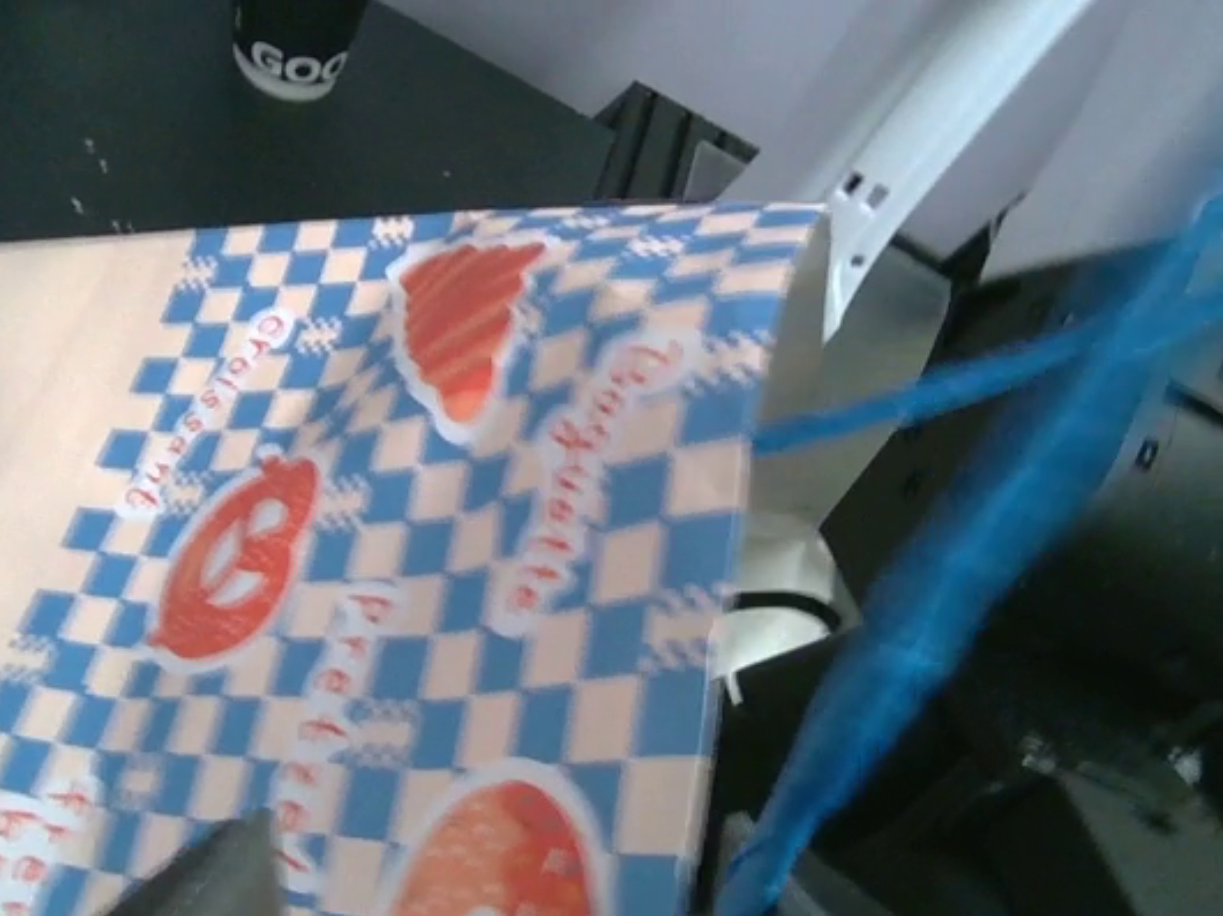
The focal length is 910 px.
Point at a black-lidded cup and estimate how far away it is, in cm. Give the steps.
Location: (294, 42)
Opposite edges: (234, 49), (347, 49)
Apparent size = 347 − 234 = 113 px
True size ≈ 6.5 cm
Depth = focal length × true size / apparent size = 910 × 6.5 / 113 = 52.3 cm
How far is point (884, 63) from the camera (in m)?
0.299
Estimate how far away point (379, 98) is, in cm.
56.0
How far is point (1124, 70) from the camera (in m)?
0.174
